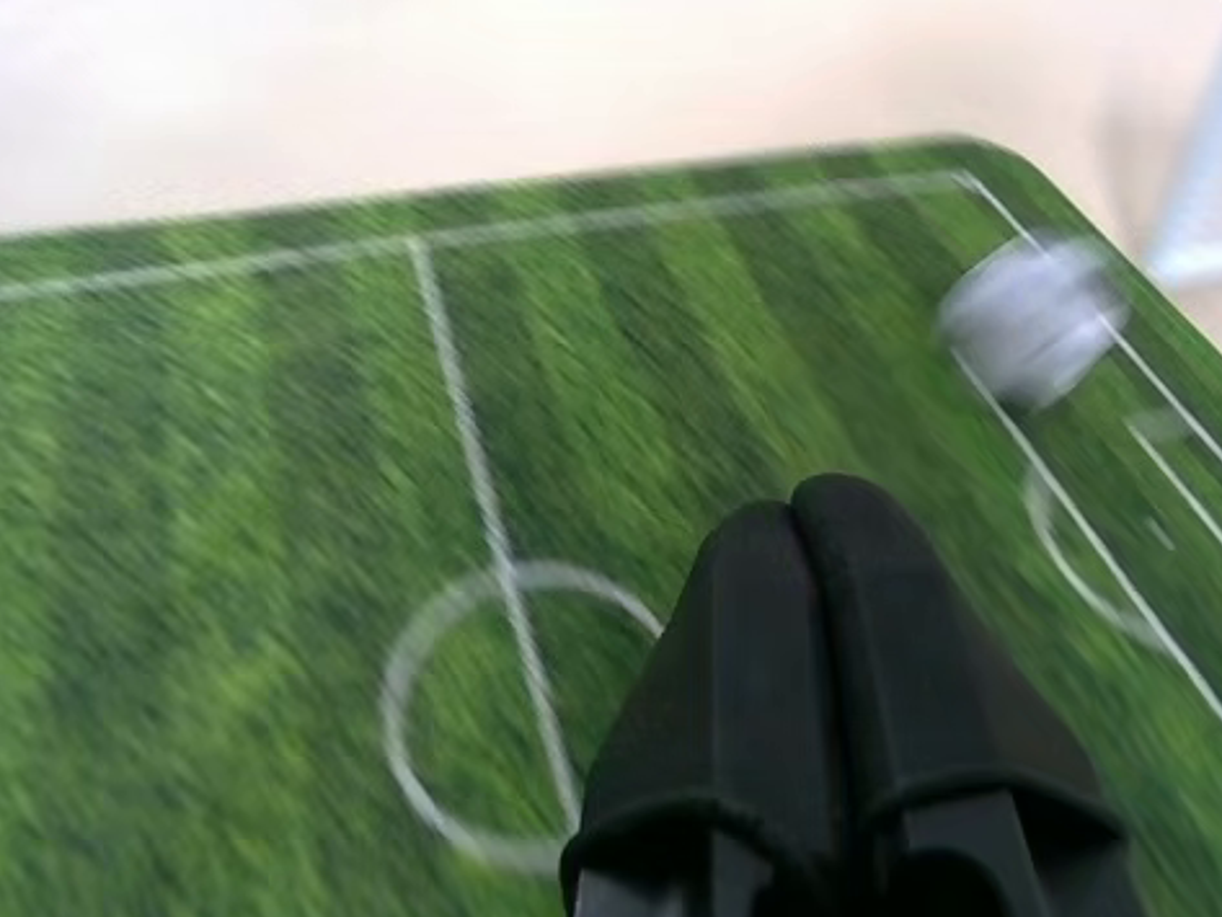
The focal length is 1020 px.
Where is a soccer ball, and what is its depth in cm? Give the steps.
Pixel: (1032, 319)
Edges: (975, 375), (1101, 249)
Span in pixels = sqrt((1101 - 975)^2 + (375 - 249)^2) = 178 px
Actual span: about 3.1 cm
Distance = focal length * actual span / span in pixels = 1020 * 3.1 / 178 = 17.8 cm
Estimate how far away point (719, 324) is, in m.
0.171
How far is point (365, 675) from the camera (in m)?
0.121
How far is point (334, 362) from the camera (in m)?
0.155
